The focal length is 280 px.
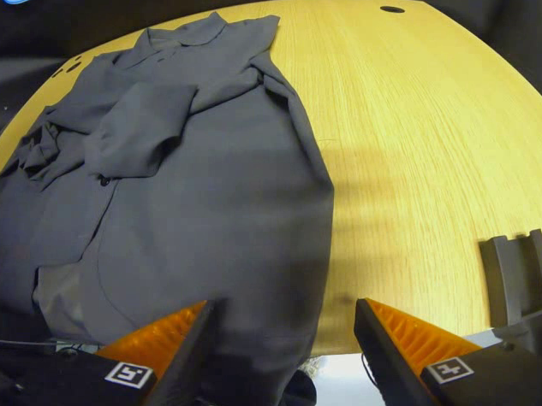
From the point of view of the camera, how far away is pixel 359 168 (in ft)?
0.690

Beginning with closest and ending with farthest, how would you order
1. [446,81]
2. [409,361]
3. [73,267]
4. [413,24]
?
[409,361] < [73,267] < [446,81] < [413,24]

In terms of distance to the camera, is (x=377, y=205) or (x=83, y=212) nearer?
(x=377, y=205)

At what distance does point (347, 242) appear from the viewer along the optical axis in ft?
0.592

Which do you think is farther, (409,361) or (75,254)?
(75,254)

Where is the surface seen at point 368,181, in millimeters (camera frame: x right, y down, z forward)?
(75, -18, 202)

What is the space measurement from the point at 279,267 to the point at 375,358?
92 mm

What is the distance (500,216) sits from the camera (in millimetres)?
162

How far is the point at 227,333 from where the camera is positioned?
0.154 meters

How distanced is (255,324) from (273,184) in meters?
0.114

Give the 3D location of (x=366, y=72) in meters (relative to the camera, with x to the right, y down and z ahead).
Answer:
(0.114, -0.177, 0.283)

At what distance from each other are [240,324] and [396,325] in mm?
94

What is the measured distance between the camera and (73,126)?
27.2 centimetres

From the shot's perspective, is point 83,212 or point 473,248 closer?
point 473,248

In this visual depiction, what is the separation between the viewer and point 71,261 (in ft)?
0.648

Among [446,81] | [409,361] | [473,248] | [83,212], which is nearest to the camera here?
[409,361]

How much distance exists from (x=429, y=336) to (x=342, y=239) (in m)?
0.101

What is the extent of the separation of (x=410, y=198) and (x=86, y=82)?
1.639 feet

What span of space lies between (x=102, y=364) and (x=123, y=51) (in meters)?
0.627

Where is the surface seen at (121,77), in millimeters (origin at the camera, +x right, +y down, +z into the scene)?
(-242, -224, 350)

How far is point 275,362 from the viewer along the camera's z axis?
14.0 centimetres

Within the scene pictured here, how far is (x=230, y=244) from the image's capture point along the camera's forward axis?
0.611 ft

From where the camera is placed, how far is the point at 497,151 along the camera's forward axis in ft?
0.630
